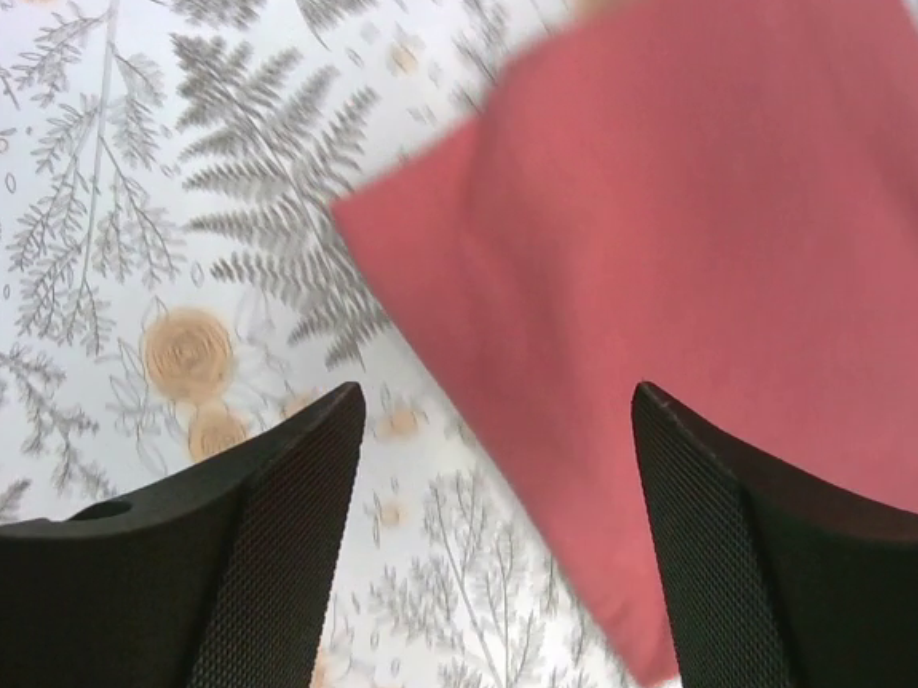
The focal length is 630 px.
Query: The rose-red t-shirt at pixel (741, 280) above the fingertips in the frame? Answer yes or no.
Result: Yes
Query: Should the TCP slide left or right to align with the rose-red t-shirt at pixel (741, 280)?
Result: Right
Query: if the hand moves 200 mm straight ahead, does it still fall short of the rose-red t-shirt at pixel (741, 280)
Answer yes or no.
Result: No
